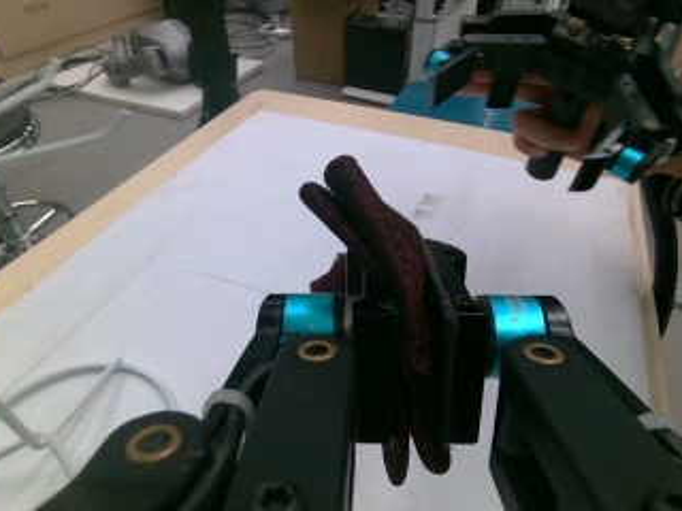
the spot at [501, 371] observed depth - 3.0 in.
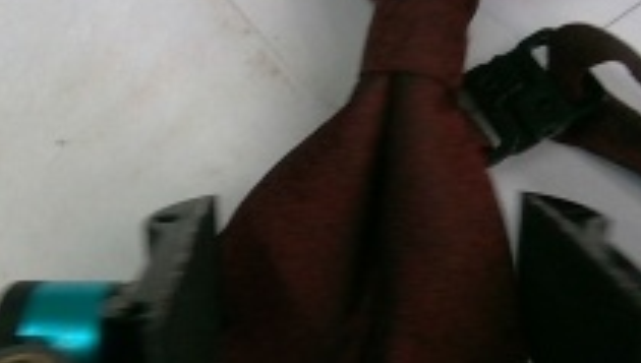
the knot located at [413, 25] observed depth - 3.6 in.
